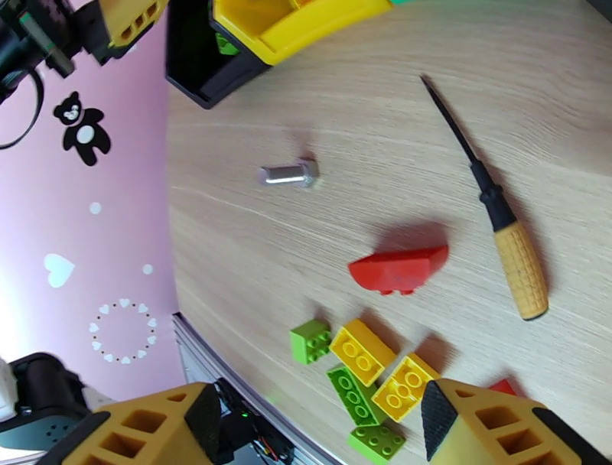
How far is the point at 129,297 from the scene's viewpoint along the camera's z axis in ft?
1.91

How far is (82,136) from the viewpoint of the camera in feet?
1.39

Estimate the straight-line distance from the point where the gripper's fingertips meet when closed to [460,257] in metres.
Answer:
0.14

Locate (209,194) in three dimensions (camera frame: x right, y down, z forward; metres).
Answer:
(-0.141, -0.061, 0.409)

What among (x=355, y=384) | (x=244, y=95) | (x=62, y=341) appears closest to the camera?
(x=355, y=384)

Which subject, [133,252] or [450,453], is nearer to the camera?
[450,453]

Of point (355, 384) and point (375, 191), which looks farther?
point (355, 384)

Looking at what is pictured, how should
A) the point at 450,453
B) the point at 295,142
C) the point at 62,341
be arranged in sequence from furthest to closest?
the point at 62,341 → the point at 295,142 → the point at 450,453

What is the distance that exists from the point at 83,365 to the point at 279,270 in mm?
571

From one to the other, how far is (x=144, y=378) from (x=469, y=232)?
771mm

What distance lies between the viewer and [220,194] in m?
0.39

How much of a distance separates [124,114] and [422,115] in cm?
52.2

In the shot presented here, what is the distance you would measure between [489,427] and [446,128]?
16.9cm

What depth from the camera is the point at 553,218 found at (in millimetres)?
143

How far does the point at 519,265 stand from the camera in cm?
14.6

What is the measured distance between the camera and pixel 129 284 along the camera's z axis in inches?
22.64

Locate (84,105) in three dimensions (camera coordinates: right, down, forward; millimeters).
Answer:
(-406, -237, 405)

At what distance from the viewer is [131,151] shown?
0.50 metres

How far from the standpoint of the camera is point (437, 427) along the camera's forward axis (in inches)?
2.99

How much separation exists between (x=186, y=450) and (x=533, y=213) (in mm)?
193

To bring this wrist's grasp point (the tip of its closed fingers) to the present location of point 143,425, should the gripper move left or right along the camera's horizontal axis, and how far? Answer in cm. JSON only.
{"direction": "left", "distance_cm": 5.0}

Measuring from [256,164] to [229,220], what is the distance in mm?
94

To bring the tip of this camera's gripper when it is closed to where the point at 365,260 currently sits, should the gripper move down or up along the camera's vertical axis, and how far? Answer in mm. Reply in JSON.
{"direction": "up", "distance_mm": 36}

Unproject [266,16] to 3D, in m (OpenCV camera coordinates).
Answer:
(-0.042, -0.188, 0.216)

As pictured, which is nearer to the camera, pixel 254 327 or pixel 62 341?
pixel 254 327

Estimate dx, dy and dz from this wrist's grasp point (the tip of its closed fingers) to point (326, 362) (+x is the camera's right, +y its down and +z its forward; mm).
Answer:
(8, 73, 219)

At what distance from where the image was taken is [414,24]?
17.2 cm
